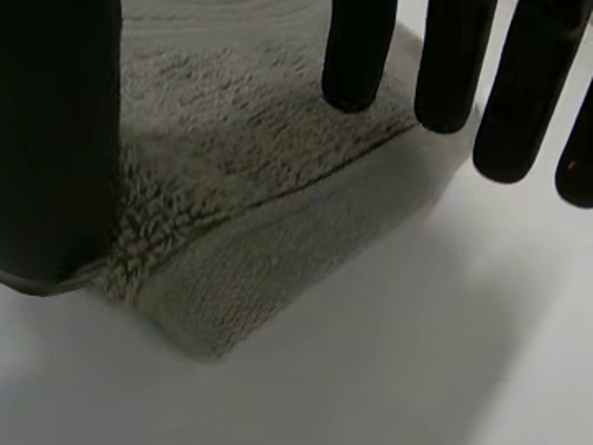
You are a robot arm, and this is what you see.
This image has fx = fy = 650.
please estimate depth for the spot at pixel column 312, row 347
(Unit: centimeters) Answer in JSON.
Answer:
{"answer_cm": 14.2}
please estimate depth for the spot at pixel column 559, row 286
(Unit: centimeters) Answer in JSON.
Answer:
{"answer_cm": 20.6}
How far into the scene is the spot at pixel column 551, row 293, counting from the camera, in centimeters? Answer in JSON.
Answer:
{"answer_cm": 20.1}
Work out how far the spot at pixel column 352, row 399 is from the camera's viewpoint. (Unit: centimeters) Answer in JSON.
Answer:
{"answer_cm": 13.7}
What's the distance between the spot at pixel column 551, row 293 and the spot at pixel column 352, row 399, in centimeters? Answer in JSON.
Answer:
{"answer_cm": 9.6}
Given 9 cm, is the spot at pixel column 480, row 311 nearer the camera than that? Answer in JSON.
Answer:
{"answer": false}
